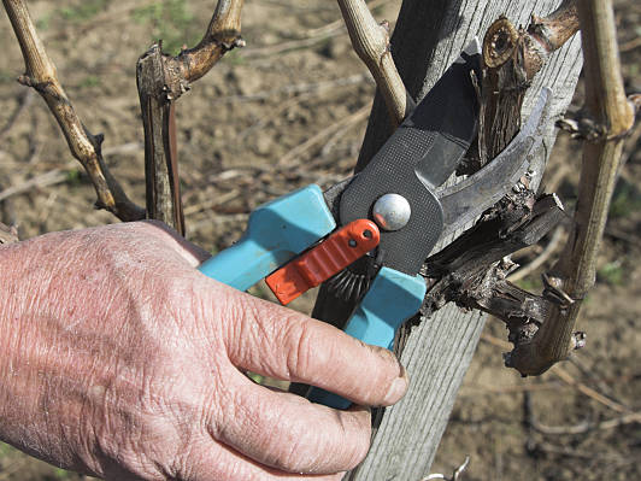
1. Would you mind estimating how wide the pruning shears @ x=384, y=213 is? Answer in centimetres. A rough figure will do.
Around 5 centimetres
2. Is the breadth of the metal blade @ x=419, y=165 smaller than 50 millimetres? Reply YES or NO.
YES
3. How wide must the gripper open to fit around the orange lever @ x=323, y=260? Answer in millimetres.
Around 12 millimetres
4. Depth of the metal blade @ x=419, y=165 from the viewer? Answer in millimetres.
Around 358 millimetres
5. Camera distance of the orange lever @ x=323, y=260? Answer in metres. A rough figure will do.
Around 0.36 metres
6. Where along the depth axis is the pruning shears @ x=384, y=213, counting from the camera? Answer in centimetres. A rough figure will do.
Around 36 centimetres
